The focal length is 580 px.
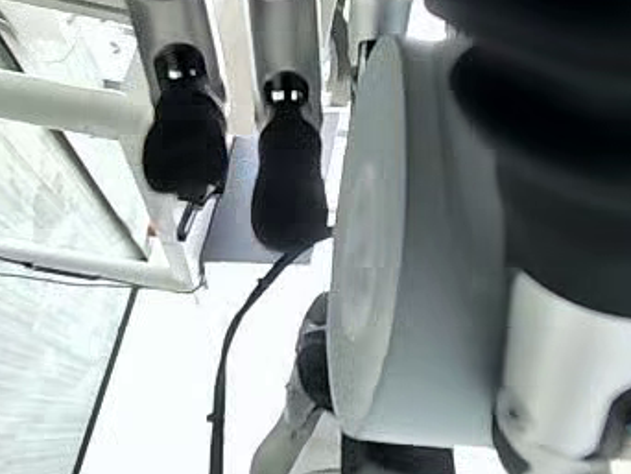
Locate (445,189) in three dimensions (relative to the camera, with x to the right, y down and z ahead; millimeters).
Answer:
(19, -7, 82)

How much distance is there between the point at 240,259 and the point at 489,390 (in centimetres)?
97.7

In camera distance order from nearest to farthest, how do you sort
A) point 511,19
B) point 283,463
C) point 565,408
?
point 511,19, point 565,408, point 283,463

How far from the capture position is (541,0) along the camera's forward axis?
2.00 inches

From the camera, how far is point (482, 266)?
0.081 m

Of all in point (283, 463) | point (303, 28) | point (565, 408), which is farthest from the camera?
point (283, 463)

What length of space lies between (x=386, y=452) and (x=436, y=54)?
166 millimetres

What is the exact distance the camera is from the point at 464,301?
0.083 m

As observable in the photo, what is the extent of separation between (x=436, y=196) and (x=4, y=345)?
6.888ft

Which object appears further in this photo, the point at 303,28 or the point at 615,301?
the point at 303,28

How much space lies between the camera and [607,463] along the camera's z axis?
0.088m

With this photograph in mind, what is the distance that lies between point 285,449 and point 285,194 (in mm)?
139

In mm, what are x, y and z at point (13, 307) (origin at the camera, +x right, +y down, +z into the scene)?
(-938, 218, 1901)

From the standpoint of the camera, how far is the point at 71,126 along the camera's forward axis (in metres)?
0.660

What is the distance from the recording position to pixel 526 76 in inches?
2.23

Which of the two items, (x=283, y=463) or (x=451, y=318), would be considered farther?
(x=283, y=463)

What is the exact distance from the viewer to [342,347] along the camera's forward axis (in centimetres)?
11.7

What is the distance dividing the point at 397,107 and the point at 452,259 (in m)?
0.025

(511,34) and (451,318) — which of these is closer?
(511,34)

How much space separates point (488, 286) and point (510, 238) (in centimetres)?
1.2

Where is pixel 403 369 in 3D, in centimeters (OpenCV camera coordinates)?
(1.4, 2.1, 8.8)

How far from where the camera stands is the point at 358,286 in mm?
105

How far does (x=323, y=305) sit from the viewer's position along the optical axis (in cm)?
24.5
